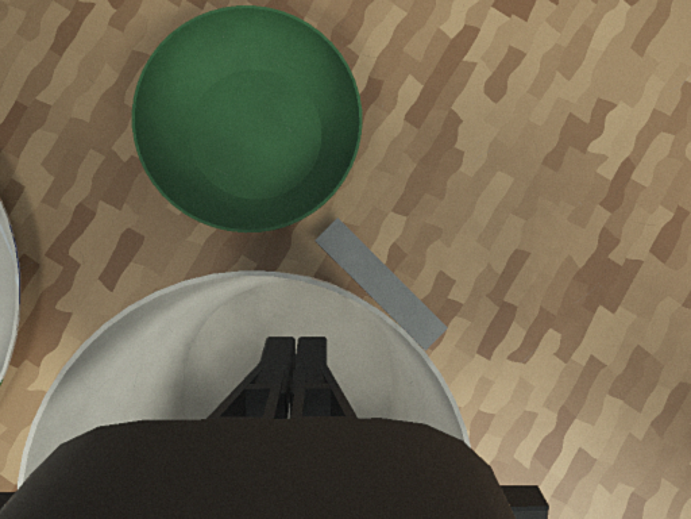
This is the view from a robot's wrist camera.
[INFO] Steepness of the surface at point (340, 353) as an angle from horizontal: 0°
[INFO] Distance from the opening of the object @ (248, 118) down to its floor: 1 in
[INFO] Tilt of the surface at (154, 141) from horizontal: 57°
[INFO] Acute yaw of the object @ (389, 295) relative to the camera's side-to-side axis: 45°
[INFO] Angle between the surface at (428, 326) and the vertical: 90°
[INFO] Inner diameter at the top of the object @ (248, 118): 4 in
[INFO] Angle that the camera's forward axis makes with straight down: 3°
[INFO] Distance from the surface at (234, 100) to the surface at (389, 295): 5 in
